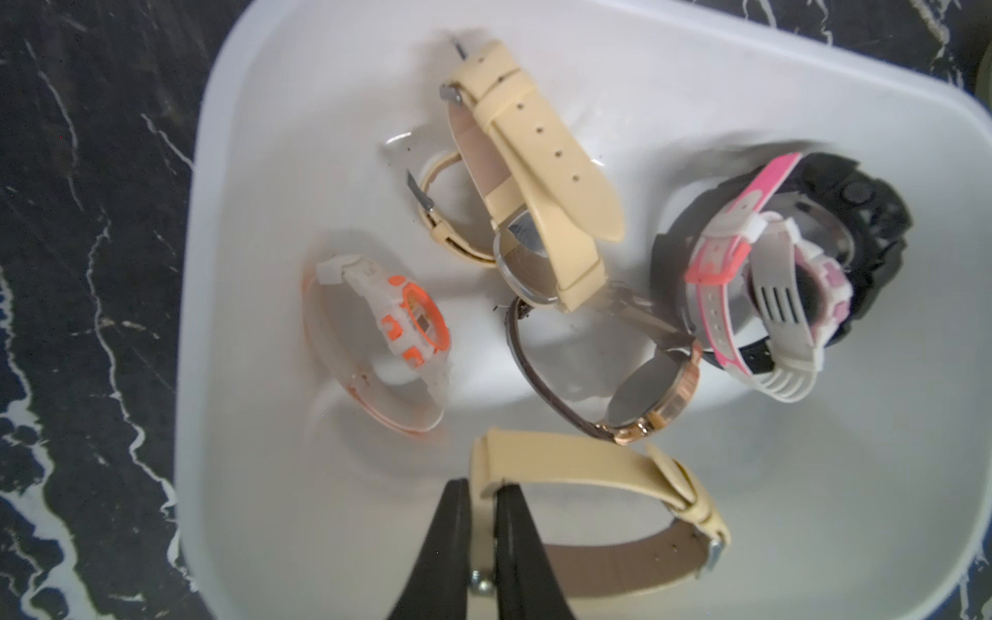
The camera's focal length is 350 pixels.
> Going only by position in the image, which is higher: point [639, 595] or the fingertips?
the fingertips
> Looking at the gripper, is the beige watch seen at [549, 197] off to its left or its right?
right
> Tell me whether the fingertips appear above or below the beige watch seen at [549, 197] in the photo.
below
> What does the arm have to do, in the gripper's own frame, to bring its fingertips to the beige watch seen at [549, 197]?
right 16 mm, up 71 mm and forward 27 mm
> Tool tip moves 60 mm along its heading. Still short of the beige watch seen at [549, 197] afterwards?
no
